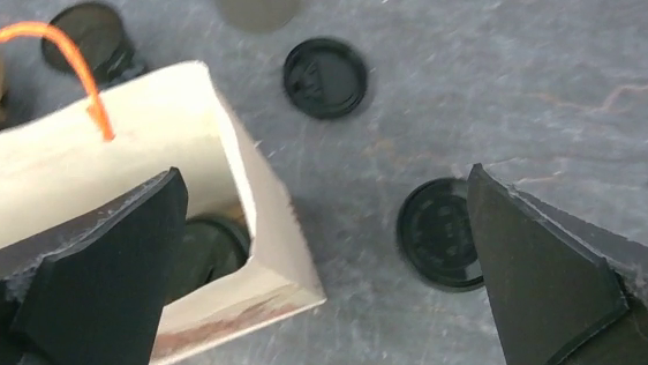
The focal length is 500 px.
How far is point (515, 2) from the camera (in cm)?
58.1
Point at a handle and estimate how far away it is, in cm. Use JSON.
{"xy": [62, 41], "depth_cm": 21.1}
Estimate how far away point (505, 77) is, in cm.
54.5
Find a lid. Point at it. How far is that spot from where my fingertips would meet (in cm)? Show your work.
Where the fingertips would meet: at (325, 180), depth ≈ 15.0 cm
Lid: at (324, 69), depth ≈ 54.9 cm
Forward = object depth - fingertip depth = 54.9 - 15.0 = 39.9 cm
Right of the fingertips ≈ -0.5 cm
Down from the fingertips ≈ -7.6 cm
Distance = √(forward² + right² + down²) = √(39.9² + (-0.5)² + (-7.6)²) = 40.6 cm
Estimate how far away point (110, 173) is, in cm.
31.3
